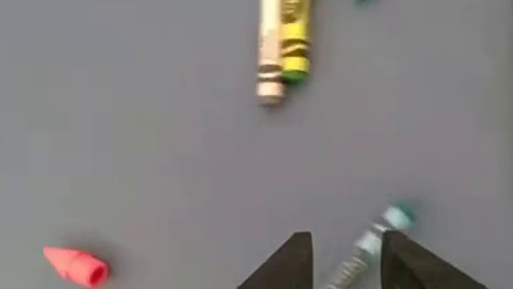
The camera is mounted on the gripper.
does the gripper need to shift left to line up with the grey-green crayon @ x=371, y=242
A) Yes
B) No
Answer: B
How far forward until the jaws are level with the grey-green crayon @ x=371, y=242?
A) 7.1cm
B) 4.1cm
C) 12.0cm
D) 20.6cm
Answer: B
